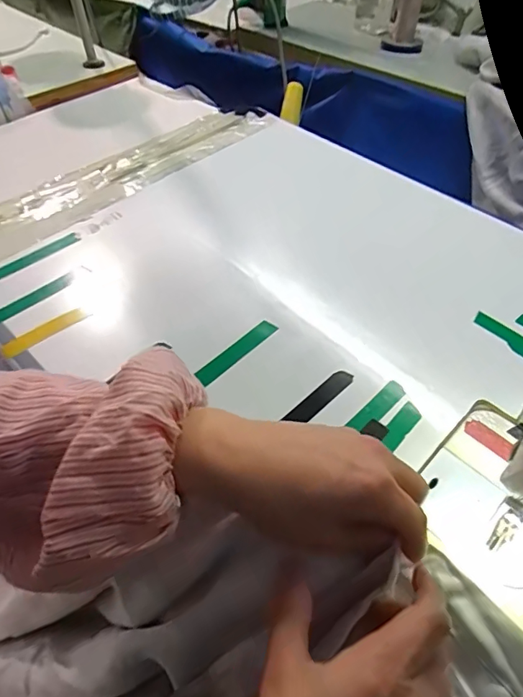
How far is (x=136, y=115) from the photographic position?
0.721 meters

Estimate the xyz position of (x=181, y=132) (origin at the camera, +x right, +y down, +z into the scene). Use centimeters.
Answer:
(-11.6, -31.5, 68.8)

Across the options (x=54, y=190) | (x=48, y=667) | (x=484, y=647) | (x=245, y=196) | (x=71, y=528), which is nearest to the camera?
(x=71, y=528)

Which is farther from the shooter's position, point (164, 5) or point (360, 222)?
point (164, 5)

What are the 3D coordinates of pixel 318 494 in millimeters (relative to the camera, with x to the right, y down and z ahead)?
(28, 72, 233)

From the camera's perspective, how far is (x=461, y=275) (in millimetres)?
704

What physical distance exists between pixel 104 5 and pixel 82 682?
4.438 ft

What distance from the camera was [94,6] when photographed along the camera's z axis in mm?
1112

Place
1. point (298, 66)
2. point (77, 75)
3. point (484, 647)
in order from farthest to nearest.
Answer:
1. point (298, 66)
2. point (77, 75)
3. point (484, 647)

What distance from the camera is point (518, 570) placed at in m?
0.314

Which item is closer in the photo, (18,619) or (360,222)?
(18,619)

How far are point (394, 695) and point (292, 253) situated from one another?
1.866ft

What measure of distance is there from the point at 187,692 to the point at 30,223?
49.8 centimetres

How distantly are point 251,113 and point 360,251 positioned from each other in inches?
10.58

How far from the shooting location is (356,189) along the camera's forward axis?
63.8 cm

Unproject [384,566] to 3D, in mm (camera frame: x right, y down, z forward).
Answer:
(69, 121, 263)

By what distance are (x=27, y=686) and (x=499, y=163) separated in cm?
86.3

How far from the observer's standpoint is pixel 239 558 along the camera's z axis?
28.1 centimetres

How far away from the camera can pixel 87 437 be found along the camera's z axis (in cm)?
22.4

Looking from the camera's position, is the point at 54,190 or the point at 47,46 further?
the point at 47,46

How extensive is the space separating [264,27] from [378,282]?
2.059ft

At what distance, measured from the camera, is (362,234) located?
675 mm

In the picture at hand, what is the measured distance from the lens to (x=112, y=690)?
0.366 metres
